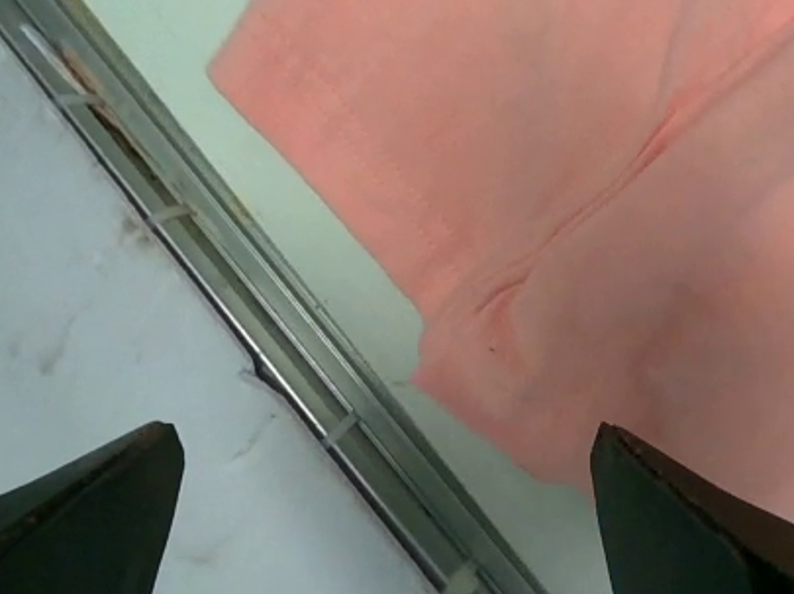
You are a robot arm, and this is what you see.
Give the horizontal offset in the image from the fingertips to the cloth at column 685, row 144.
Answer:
Right by 0.071 m.
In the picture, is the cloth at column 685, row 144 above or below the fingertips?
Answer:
Above.
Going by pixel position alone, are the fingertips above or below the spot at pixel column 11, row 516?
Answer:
Above.
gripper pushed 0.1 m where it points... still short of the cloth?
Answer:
No.
